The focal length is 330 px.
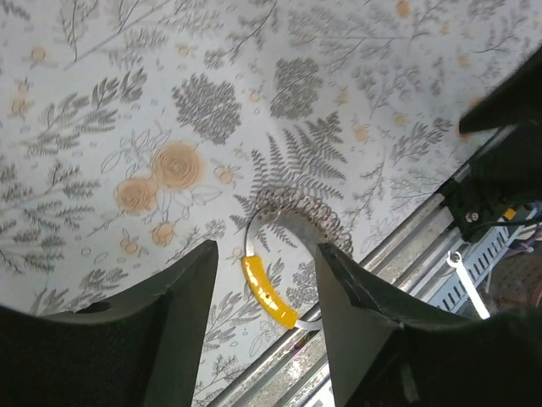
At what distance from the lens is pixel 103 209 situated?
25.5cm

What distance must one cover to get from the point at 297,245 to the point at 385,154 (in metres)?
0.145

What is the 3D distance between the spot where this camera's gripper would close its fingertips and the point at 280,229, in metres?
0.163

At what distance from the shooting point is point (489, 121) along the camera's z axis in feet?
0.667

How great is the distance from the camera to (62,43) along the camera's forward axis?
248mm

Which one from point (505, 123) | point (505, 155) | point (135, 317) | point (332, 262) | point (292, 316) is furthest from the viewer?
point (505, 155)

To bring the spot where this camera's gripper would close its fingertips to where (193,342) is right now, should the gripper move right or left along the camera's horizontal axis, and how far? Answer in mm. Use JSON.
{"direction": "left", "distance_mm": 23}

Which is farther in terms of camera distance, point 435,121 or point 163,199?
point 435,121

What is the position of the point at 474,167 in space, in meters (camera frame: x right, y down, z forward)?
(0.254, -0.051, 0.410)

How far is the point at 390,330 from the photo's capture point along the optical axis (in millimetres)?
61

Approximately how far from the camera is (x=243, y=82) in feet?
0.993

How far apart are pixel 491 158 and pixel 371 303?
1.349ft

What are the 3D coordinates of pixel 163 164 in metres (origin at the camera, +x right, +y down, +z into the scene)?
(-0.091, -0.036, 0.273)

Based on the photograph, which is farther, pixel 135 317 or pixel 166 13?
pixel 166 13

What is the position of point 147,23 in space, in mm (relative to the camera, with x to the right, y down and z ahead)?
(-105, -154, 272)

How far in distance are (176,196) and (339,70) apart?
21.2cm

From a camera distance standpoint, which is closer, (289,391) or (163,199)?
(163,199)

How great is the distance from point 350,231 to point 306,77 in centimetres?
16.1

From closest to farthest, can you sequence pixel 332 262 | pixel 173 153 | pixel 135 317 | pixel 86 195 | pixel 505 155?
pixel 135 317, pixel 332 262, pixel 86 195, pixel 173 153, pixel 505 155

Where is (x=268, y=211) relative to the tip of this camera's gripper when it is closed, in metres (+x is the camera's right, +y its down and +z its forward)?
(-0.001, -0.015, 0.157)

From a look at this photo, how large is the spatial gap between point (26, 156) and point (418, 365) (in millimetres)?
281

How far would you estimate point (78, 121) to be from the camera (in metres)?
0.250

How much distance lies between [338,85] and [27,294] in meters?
0.328

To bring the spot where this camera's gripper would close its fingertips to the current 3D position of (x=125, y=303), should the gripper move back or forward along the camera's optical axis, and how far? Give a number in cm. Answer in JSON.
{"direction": "back", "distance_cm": 7.3}

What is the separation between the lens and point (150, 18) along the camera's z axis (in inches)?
10.75

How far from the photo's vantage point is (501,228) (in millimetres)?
437

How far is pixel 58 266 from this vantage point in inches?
9.52
